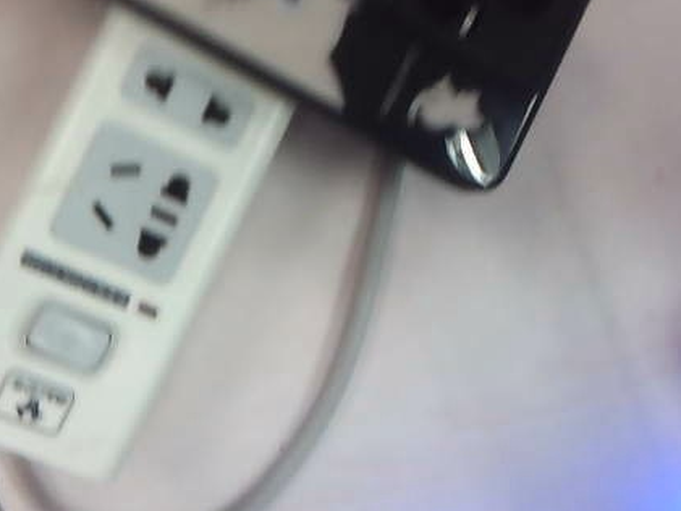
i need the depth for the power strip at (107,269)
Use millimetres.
191 millimetres
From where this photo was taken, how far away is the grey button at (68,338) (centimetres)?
18.9 centimetres
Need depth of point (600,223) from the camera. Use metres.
0.275 metres
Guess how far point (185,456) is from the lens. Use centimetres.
23.6 centimetres
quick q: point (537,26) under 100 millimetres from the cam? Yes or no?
No
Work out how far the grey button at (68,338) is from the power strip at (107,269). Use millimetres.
21 millimetres
